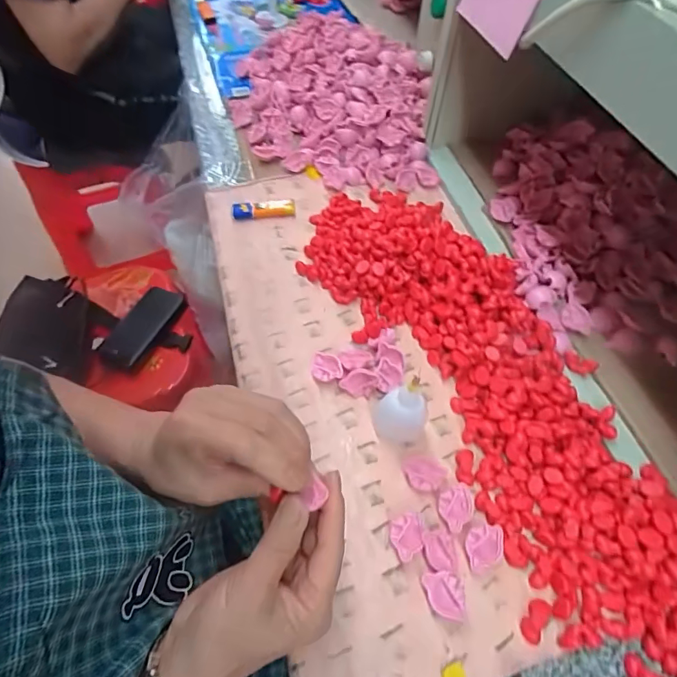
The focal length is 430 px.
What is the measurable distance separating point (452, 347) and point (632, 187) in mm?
298

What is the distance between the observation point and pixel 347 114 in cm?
62.1

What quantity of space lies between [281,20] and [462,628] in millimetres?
1062

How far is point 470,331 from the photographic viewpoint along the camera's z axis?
1.428ft

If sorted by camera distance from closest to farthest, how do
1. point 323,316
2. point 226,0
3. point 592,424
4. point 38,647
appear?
point 38,647, point 592,424, point 323,316, point 226,0

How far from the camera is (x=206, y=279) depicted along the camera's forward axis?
0.80m

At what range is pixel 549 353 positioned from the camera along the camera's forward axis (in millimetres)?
430

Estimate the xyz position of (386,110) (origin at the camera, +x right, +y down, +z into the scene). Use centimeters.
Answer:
(6.8, -32.4, 60.5)

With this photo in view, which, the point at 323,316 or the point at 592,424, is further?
the point at 323,316

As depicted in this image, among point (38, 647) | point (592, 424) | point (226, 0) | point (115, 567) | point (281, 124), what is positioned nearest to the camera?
point (38, 647)

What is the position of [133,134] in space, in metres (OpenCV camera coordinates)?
(-0.499, -0.499, 1.056)

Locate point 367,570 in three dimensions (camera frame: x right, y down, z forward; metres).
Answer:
(0.023, 0.184, 0.343)

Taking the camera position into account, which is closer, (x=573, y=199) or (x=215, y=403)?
(x=215, y=403)

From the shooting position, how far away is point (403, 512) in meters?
0.36

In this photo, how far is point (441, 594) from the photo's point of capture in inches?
12.85

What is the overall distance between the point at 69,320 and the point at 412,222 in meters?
0.63

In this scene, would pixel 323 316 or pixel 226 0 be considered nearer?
pixel 323 316

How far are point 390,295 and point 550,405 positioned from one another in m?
0.19

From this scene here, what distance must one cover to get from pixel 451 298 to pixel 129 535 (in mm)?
345

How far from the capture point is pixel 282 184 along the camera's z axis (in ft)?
1.93

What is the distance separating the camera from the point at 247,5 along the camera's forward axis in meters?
0.92

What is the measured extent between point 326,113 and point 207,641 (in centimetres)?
63.6

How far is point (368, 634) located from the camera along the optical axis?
1.053 feet
